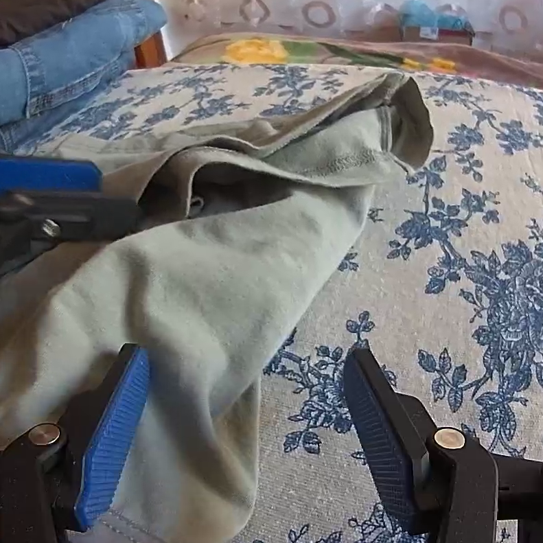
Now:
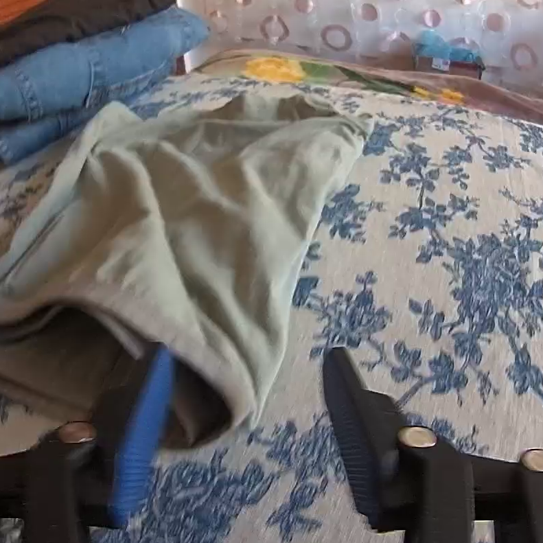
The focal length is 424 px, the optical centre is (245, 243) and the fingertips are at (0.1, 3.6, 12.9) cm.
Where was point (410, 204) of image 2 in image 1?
[413, 209]
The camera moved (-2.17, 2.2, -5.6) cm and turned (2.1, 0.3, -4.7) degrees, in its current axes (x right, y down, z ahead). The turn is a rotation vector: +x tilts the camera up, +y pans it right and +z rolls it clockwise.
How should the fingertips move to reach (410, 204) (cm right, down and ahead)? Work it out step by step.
In image 1: (413, 209)
Lens distortion: small
Corrected for the turn = (413, 209) rotated by (-2.1, -0.3, 4.7) degrees = (412, 238)
Parallax in y = 238 - 204 = 34 px
Pixels from centre = 238 - 243 = -5 px
Depth = (focal length * move down - pixels from centre * move ahead) / parallax = (424 * 2.2 - (-5) * (-5.6)) / 34 = (932.8 - 28) / 34 = 904.8 / 34 = 26.6 cm
Right of the camera ~ 10.9 cm
Down from the camera ~ -2.6 cm
Offset = (right, down, depth) - fingertips = (10.9, -2.6, 26.6) - (0.1, 3.6, 12.9) = (10.8, -6.2, 13.7) cm
Between the fingers? no
